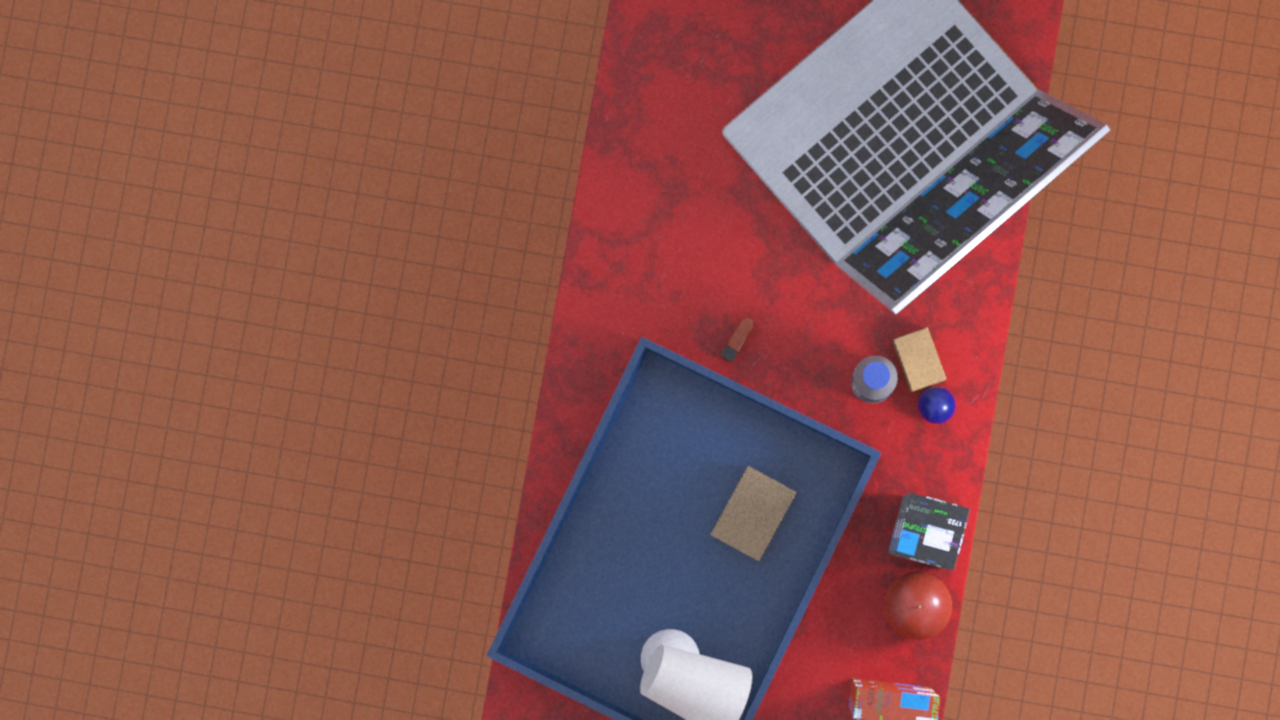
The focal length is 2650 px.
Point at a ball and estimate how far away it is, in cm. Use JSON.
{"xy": [936, 405], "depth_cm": 300.3}
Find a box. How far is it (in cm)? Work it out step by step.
Pixel: (892, 701)
Edge pixels: (850, 697), (938, 708)
Size in the image = √((938 − 850)² + (708 − 697)²) = 89 px
Physical size ≈ 9.4 cm
Depth = focal length × physical size / size in the image = 2650 × 9.4 / 89 = 279.9 cm
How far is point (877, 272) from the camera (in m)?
2.96
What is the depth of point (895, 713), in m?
2.84
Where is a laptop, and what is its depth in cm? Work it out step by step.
Pixel: (907, 142)
Edge pixels: (803, 226), (1005, 53)
Size in the image = √((1005 − 803)² + (226 − 53)²) = 266 px
Physical size ≈ 30.7 cm
Depth = focal length × physical size / size in the image = 2650 × 30.7 / 266 = 305.8 cm
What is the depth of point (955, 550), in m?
2.85
